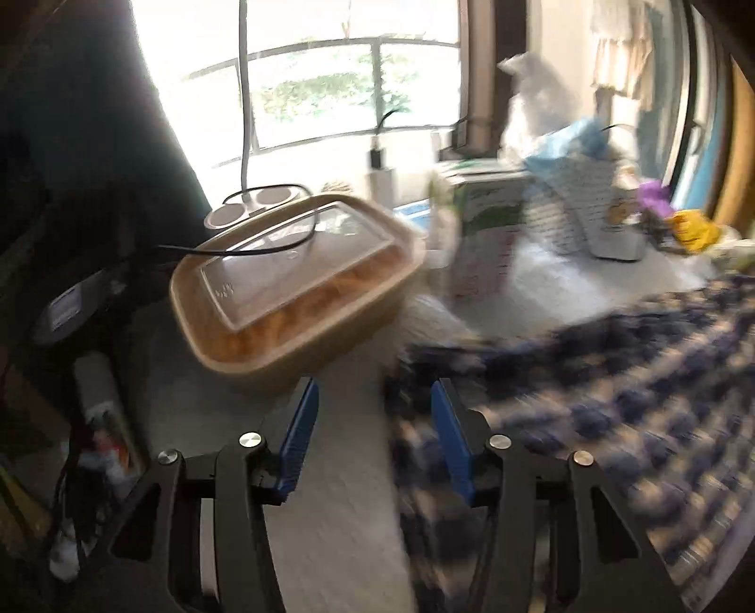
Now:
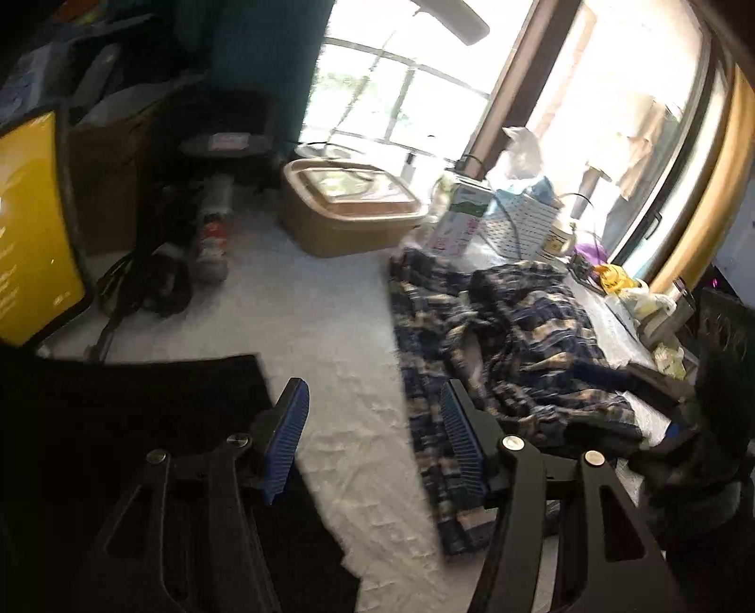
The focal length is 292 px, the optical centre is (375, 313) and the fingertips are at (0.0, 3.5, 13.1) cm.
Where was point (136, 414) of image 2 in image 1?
out of view
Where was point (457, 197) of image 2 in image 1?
[469, 209]
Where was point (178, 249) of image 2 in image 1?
[93, 457]
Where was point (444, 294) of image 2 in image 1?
[500, 410]
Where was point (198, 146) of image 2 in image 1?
[44, 329]
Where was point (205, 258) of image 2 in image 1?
[112, 480]
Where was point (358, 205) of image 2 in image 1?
[293, 309]
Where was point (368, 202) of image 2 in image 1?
[306, 292]
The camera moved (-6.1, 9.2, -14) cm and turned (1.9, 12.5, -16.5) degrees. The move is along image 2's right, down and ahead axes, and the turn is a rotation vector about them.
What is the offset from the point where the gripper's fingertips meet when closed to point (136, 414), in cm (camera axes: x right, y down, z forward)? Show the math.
In image 1: out of view, so can't triangulate
Depth ≈ 12.4 cm
Right of the camera ≈ -14.5 cm
Down from the camera ≈ 6.1 cm
Offset = (right, down, depth) − fingertips = (-14.5, 6.1, 12.4) − (0.0, 3.5, 13.1) = (-14.5, 2.6, -0.7) cm
Between the fingers? no
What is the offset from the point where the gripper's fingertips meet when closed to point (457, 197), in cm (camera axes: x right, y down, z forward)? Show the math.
In image 1: (469, 209)
Lens distortion: too large to triangulate
Depth ≈ 31.5 cm
Right of the camera ≈ 9.7 cm
Down from the camera ≈ -13.7 cm
Offset = (right, down, depth) − fingertips = (9.7, -13.7, 31.5) − (0.0, 3.5, 13.1) = (9.7, -17.2, 18.4) cm
Between the fingers? no
